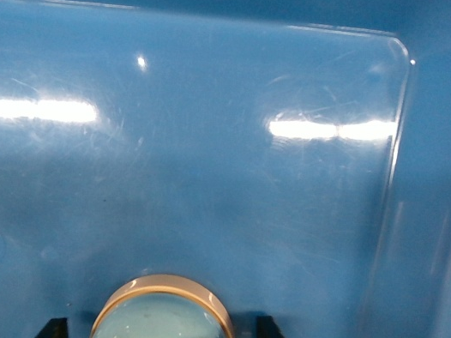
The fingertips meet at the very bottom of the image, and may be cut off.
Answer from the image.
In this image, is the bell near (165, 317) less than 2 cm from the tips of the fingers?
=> nope
